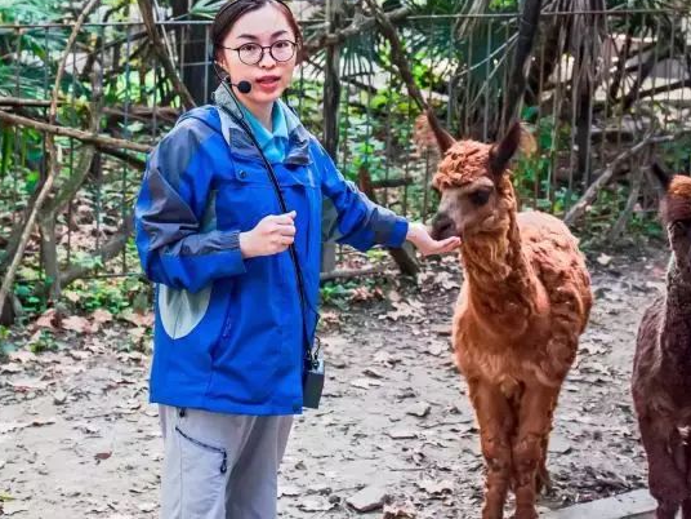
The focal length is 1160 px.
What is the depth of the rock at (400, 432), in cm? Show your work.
Edges: (387, 433), (416, 433)
True size ≈ 16.2 cm
Apparent size = 416 - 387 = 29 px
Distance = focal length · true size / apparent size = 1160 · 16.2 / 29 = 648.0 cm
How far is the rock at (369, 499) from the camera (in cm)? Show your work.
Edges: (348, 507), (385, 488)
True size ≈ 19.8 cm
Apparent size = √((385 - 348)² + (507 - 488)²) = 42 px
Distance = focal length · true size / apparent size = 1160 · 19.8 / 42 = 546.9 cm
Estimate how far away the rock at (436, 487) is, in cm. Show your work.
Edges: (415, 484), (453, 486)
True size ≈ 18.9 cm
Apparent size = √((453 - 415)² + (486 - 484)²) = 38 px
Distance = focal length · true size / apparent size = 1160 · 18.9 / 38 = 576.9 cm
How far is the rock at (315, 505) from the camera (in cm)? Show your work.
Edges: (296, 505), (333, 504)
True size ≈ 17.8 cm
Apparent size = √((333 - 296)² + (505 - 504)²) = 37 px
Distance = focal length · true size / apparent size = 1160 · 17.8 / 37 = 558.1 cm
